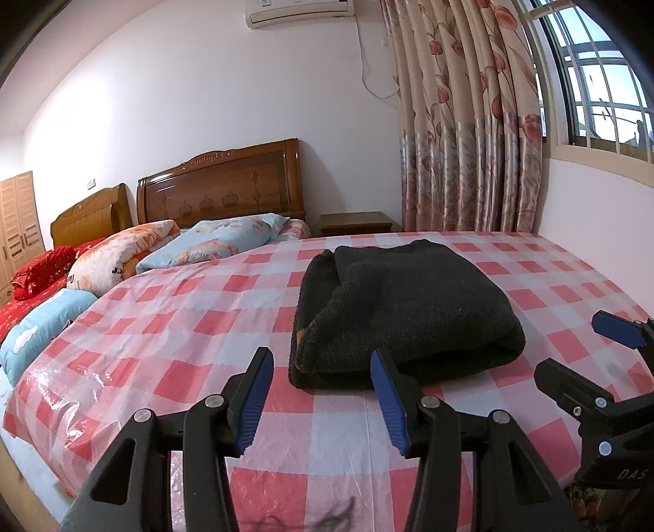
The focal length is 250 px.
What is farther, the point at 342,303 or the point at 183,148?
the point at 183,148

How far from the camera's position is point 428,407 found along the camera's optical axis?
0.228 ft

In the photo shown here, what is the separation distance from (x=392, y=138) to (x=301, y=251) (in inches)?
55.96

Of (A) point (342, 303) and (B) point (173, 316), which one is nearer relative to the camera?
(A) point (342, 303)

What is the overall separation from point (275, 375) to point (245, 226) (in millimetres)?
1012

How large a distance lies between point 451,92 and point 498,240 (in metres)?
0.717

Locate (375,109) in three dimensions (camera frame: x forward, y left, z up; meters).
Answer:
(1.370, -0.364, 1.172)

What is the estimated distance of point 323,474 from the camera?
0.427 ft

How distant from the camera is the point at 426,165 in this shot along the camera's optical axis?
3.759 feet

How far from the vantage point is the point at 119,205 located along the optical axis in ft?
5.071

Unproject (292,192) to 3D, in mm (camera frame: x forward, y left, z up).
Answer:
(1606, 196, 609)

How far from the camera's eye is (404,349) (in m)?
0.165

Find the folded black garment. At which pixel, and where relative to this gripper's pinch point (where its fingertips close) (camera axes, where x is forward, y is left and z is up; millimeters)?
(403, 311), offset (56, -63, 13)

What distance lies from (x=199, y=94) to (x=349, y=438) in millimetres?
2112

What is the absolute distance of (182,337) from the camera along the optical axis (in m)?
0.274

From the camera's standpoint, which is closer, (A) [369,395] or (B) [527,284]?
(A) [369,395]

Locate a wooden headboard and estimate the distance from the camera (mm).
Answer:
(223, 184), 1577 mm

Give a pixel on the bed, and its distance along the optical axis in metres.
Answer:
(164,327), 0.297 metres

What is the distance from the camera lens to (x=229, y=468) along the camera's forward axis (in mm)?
133

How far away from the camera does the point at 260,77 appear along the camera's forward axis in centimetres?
127.2
